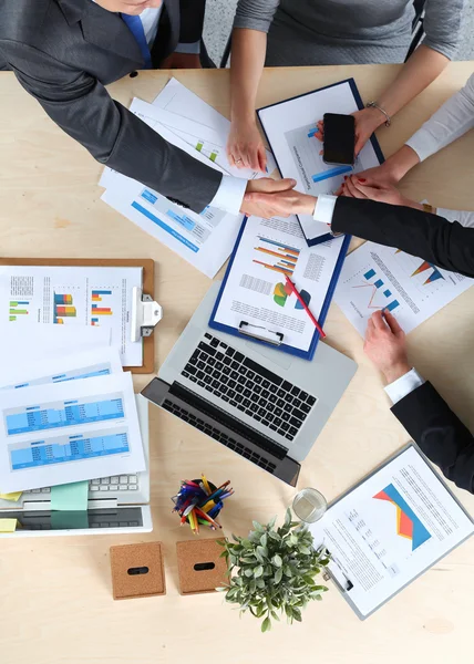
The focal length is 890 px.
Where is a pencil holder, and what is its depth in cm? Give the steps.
Pixel: (201, 502)
Opposite edges: (181, 520), (228, 480)
Span in the image = √((228 - 181)² + (520 - 480)²) = 62 px
True span ≈ 11.4 cm
Depth = focal length · true span / span in the image = 890 · 11.4 / 62 = 163.6 cm
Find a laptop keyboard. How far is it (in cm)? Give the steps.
Pixel: (249, 386)
Opposite edges: (193, 353), (304, 419)
Span in the image = √((304 - 193)² + (419 - 353)²) = 129 px
True span ≈ 24.6 cm
Depth = focal length · true span / span in the image = 890 · 24.6 / 129 = 169.7 cm
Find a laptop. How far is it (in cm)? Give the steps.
Pixel: (250, 393)
Opposite edges: (166, 362), (326, 419)
Span in the image = √((326 - 166)² + (419 - 362)²) = 170 px
True span ≈ 32.2 cm
Depth = focal length · true span / span in the image = 890 · 32.2 / 170 = 168.6 cm
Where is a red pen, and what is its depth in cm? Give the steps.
Pixel: (305, 307)
Opposite edges: (285, 275), (323, 338)
Span in the image = √((323 - 285)² + (338 - 275)²) = 74 px
True span ≈ 14.2 cm
Depth = focal length · true span / span in the image = 890 · 14.2 / 74 = 170.8 cm
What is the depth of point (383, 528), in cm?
166.7
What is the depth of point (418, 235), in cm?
164.8
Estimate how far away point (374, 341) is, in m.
1.683
